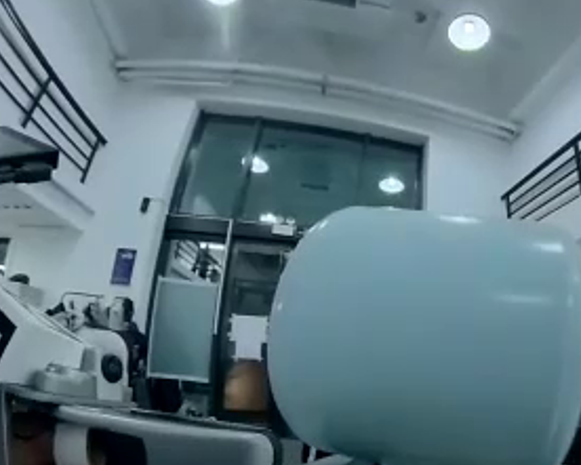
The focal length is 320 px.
> which one closer to camera, the spot at column 527, row 68 or the spot at column 339, row 392?
[A] the spot at column 527, row 68
[B] the spot at column 339, row 392
[B]
> Depth reading at the spot at column 346, row 400?
[A] 0.12 m
[B] 0.07 m
[B]
> How far does the spot at column 177, row 156 lie from the point of view of this shot?
[A] 4.21 m
[B] 8.95 m
[C] 1.98 m
[A]
> Roughly how far is the spot at column 270, row 106 from the spot at column 516, row 194 in the actual scene?
[A] 3.24 m
[B] 11.83 m
[C] 6.19 m
[A]
> For this image, determine the depth of the spot at column 203, row 83.
[A] 10.92 m
[B] 6.84 m
[C] 4.28 m
[C]
> Could you tell me how far apart the spot at column 527, row 68 and the spot at column 203, row 83 really are?
[A] 1.62 m
[B] 2.51 m
[C] 6.04 m
[D] 3.90 m
[D]
